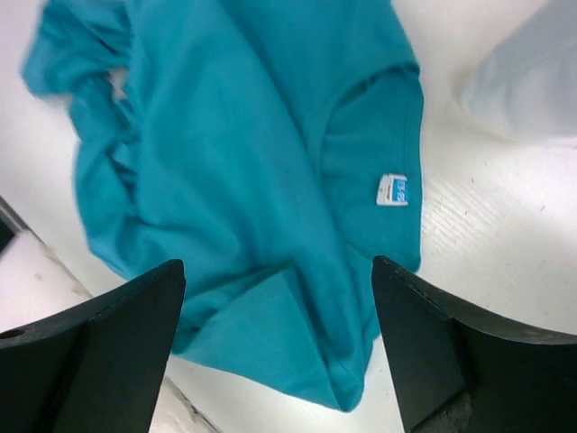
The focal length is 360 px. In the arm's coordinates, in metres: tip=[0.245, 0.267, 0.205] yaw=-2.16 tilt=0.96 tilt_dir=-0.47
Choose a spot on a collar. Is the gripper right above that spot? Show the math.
Collar: pixel (370, 86)
Spot straight below the gripper: (315, 255)
Error right in the image ≈ 0.050 m
Error up in the image ≈ 0.143 m
Image right, in the arm's axes = (cos(yaw), sin(yaw)) = (cos(-2.16), sin(-2.16)) = (-0.556, -0.831)
Image up, in the arm's axes = (-sin(yaw), cos(yaw)) = (0.831, -0.556)
Move = error right × image right + error up × image up = 0.050 × (-0.556, -0.831) + 0.143 × (0.831, -0.556) = (0.091, -0.121) m
New position = tip + move = (0.245, 0.267) + (0.091, -0.121) = (0.336, 0.146) m
Length of the move = √(0.091² + (-0.121)²) = 0.151 m
Lined up (within 0.02 m)? 0.151 ≥ 0.02, so no
